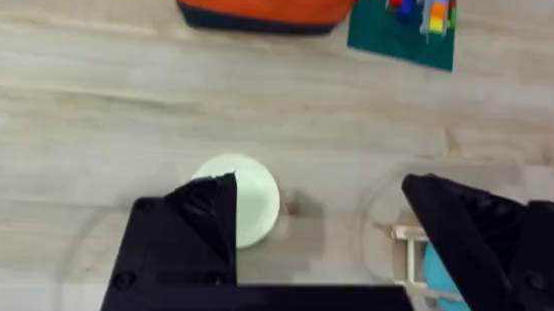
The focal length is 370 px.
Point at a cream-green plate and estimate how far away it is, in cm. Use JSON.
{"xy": [245, 198], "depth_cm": 45.9}
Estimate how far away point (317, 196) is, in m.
0.475
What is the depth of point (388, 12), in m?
0.539
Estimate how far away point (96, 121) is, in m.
0.456
